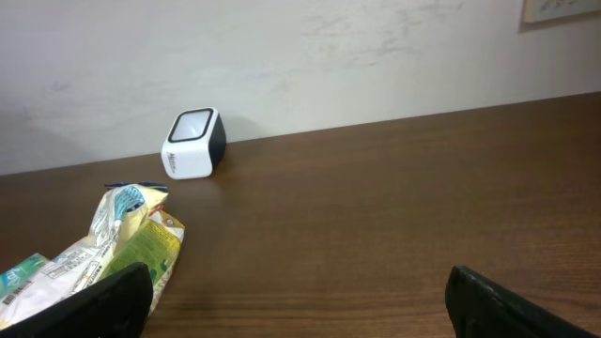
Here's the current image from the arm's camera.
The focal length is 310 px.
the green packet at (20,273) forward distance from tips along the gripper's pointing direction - 179 mm
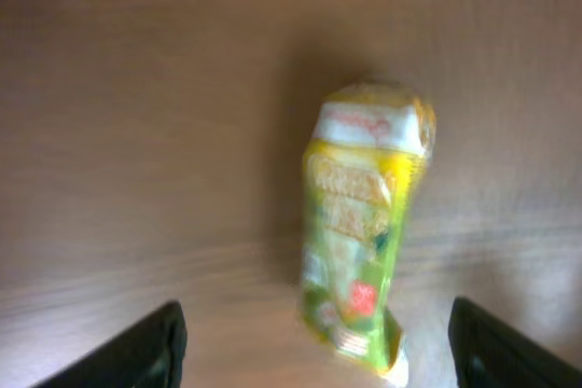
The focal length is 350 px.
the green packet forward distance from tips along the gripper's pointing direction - 62 mm
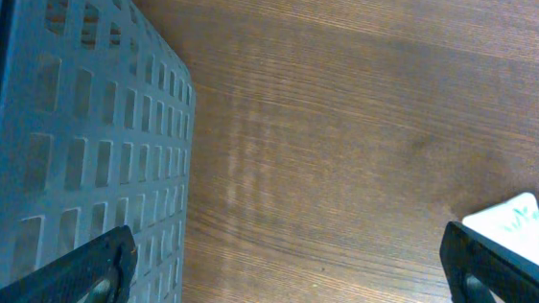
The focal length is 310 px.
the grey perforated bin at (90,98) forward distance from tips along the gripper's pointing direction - 86 mm
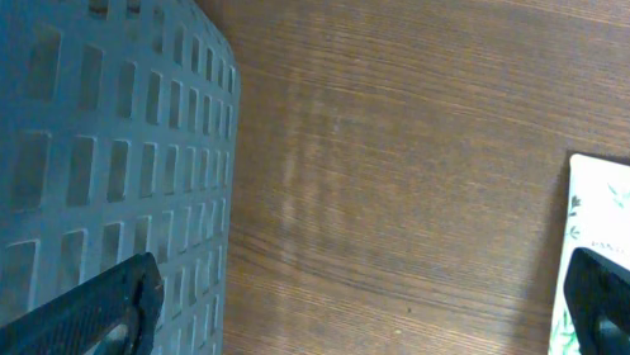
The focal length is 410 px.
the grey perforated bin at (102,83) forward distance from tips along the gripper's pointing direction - 87 mm
